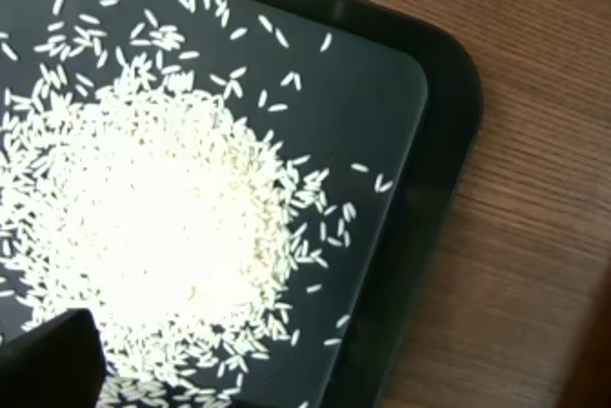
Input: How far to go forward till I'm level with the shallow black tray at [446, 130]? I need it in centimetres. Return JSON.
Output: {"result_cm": 12.2}
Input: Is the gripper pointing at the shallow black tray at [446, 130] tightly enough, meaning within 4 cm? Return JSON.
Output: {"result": true}
